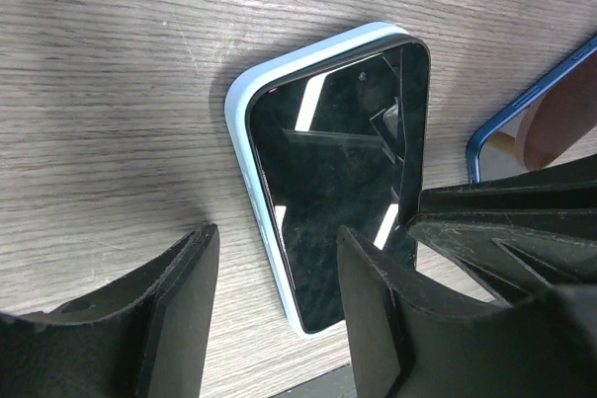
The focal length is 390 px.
**Find the left/right offset of the phone at 320,126 relative to the tips of the gripper. (Unit: cm)**
right: 1.6cm

**How far into the scene is the phone at 320,126, counting from the camera?
[A] 8.7cm
[B] 13.6cm
[C] 21.2cm**
[B]

